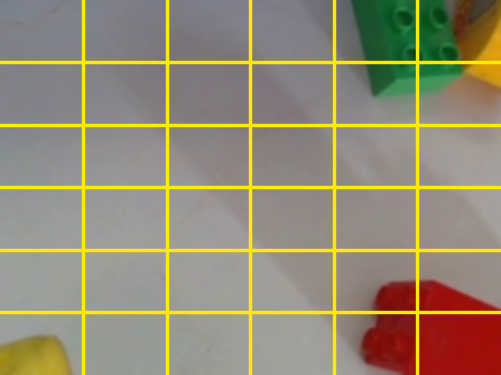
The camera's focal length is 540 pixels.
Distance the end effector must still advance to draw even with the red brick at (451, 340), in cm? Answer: 6.2 cm.
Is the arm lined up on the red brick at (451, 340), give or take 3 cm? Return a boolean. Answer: False
